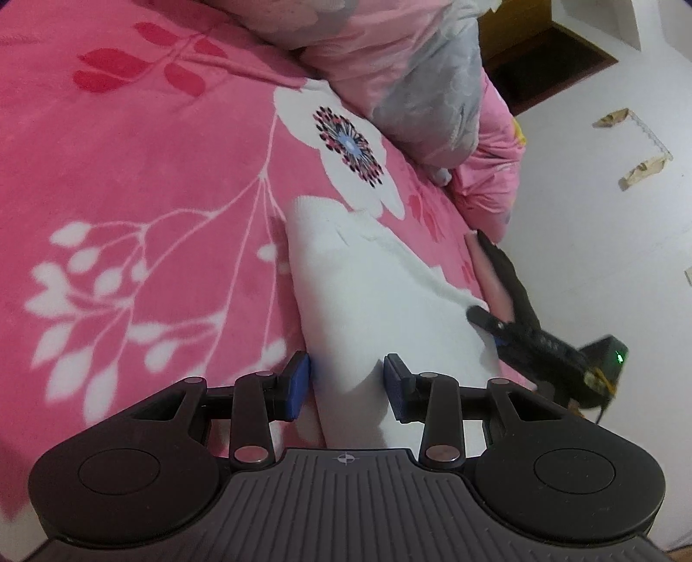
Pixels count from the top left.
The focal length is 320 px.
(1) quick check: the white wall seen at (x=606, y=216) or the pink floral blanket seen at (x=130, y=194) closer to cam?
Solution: The pink floral blanket sits closer.
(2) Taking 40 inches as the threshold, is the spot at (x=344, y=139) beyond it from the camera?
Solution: no
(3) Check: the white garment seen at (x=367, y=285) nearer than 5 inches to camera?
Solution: no
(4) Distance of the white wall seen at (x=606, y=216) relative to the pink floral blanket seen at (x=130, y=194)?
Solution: About 68.4 inches, straight-line.
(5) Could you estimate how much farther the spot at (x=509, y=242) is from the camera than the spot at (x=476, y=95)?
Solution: Looks like 41.3 inches.
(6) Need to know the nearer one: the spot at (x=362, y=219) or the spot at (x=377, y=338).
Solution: It looks like the spot at (x=377, y=338) is nearer.
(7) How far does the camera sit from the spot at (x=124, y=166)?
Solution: Looks like 5.0 inches.
